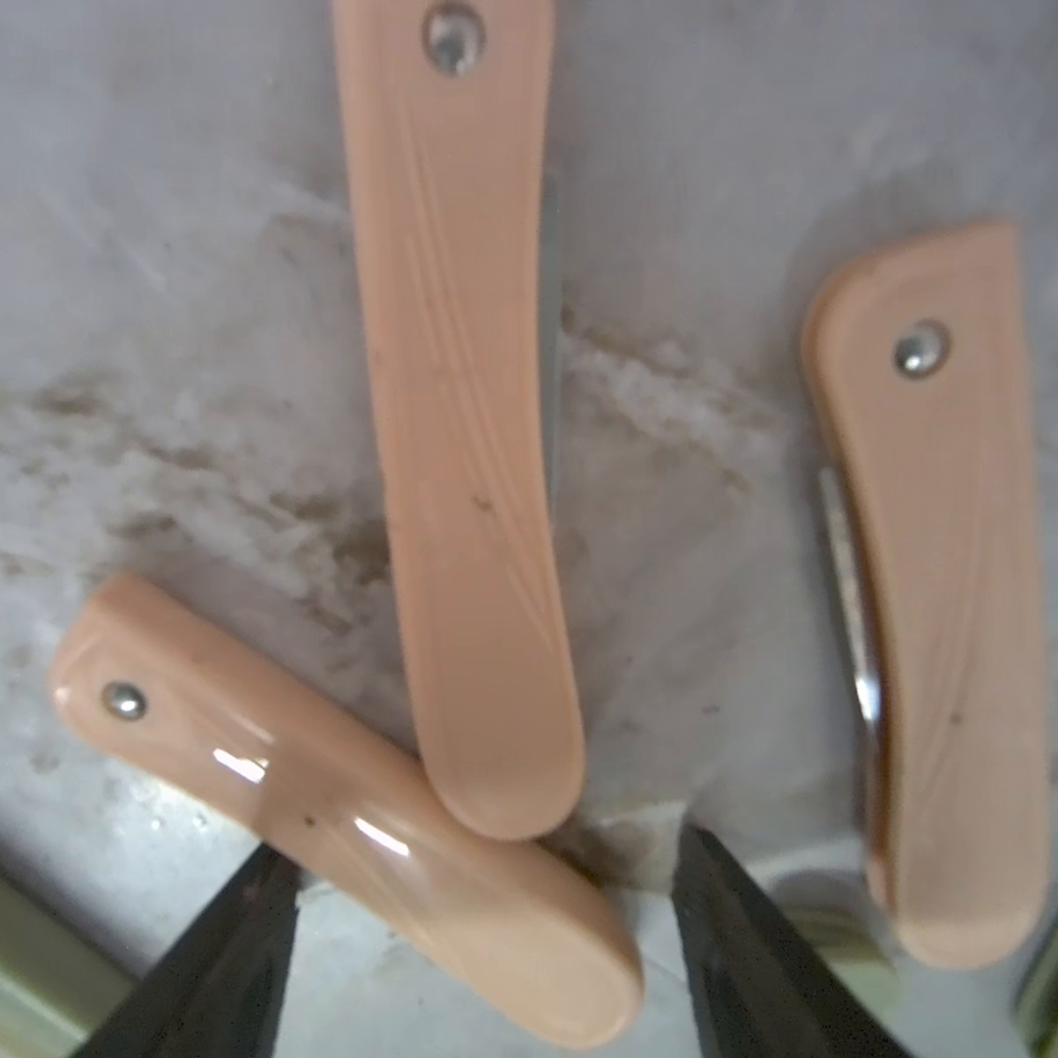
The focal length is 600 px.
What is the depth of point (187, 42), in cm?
6.4
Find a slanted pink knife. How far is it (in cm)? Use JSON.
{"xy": [344, 816], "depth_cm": 8.3}
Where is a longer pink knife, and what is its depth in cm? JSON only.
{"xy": [461, 457], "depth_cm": 6.9}
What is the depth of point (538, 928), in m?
0.086
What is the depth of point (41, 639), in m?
0.085
